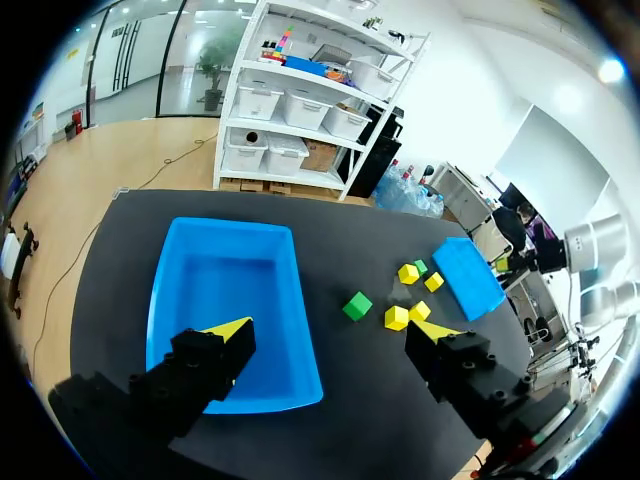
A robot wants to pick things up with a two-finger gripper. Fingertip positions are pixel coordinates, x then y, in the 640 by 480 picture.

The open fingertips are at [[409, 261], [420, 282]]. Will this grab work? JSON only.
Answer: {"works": true}

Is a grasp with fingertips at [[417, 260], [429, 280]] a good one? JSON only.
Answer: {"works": false, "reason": "misses"}

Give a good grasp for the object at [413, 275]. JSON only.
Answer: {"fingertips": [[410, 260], [410, 287]]}

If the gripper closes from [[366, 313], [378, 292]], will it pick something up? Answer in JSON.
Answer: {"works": false, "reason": "finger_hits_object"}

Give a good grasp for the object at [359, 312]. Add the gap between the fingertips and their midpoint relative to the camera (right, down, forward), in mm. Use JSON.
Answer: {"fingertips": [[343, 297], [366, 319]], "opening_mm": 51, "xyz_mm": [40, 102, 324]}

